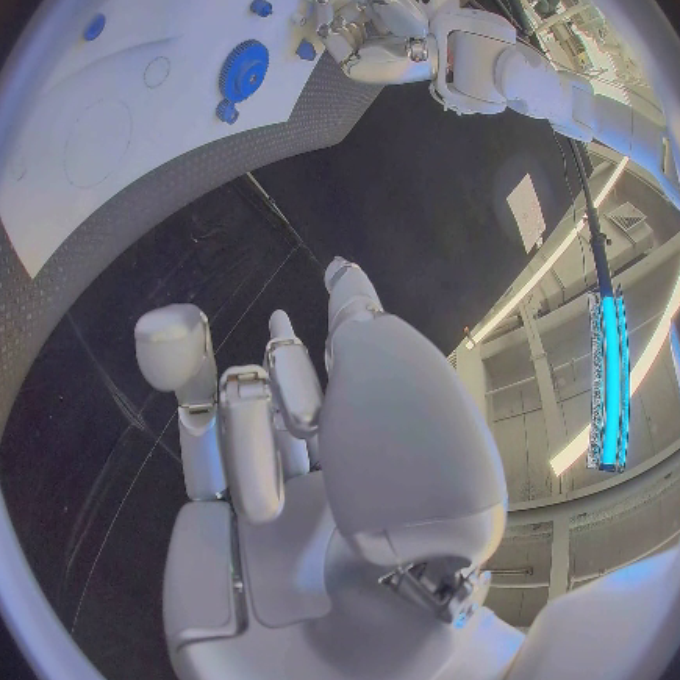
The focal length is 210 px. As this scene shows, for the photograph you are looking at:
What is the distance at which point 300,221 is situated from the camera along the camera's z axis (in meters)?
0.923

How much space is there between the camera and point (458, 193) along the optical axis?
805mm

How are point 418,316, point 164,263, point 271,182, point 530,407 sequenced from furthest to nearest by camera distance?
point 530,407 → point 418,316 → point 271,182 → point 164,263

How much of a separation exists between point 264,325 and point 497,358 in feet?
8.687

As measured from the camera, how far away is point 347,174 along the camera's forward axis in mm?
827

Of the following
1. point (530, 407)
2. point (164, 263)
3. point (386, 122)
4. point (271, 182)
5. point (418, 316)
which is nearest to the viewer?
point (164, 263)

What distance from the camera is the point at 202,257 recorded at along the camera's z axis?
26.56 inches

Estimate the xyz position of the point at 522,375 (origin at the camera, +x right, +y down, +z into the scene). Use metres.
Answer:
(2.215, 0.344, 1.962)

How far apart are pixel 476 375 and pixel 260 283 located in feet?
7.503

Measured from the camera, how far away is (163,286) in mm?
579

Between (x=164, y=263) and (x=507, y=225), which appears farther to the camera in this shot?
(x=507, y=225)

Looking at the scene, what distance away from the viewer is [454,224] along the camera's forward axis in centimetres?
86.5

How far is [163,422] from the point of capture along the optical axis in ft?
1.678

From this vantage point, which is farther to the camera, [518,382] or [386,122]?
[518,382]

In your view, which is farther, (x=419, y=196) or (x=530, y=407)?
(x=530, y=407)

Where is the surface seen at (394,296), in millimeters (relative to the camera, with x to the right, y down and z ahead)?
(277, -178, 1036)

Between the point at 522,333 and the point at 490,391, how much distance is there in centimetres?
72.7

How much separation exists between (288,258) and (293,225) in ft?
0.496

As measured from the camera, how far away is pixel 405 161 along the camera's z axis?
780mm

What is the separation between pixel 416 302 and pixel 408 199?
0.414m

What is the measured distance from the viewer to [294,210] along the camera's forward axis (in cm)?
90.4

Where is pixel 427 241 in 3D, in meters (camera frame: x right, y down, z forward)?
(0.416, -0.379, 0.915)

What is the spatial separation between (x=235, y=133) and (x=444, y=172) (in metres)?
0.920
